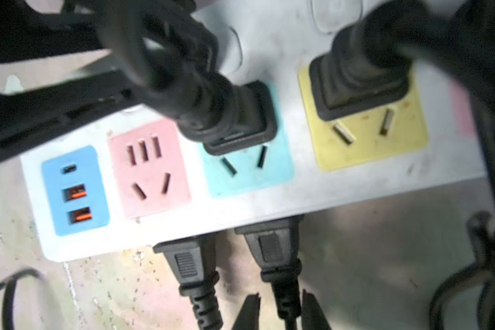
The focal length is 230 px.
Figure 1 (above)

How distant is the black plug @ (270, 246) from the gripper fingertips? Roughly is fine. 2 centimetres
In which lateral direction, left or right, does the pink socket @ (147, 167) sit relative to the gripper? left
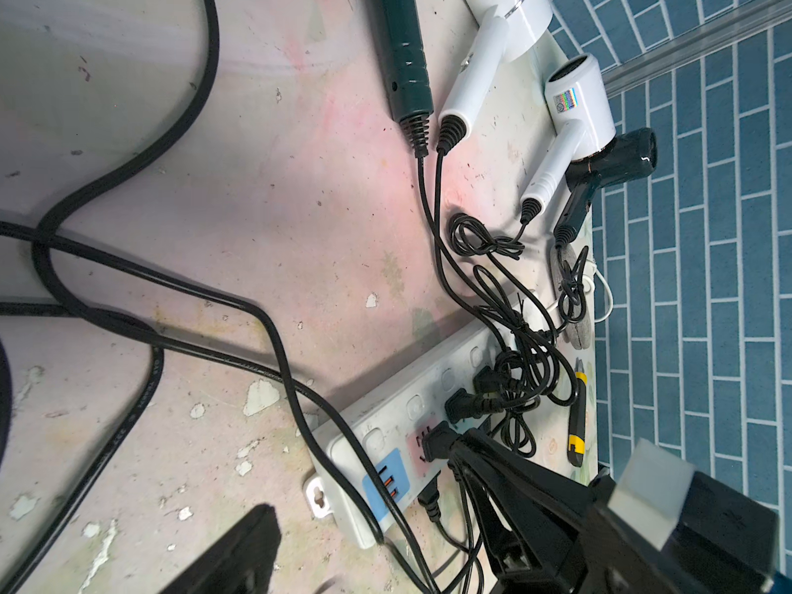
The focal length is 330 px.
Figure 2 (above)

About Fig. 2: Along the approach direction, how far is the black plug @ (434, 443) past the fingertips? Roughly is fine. 12 centimetres
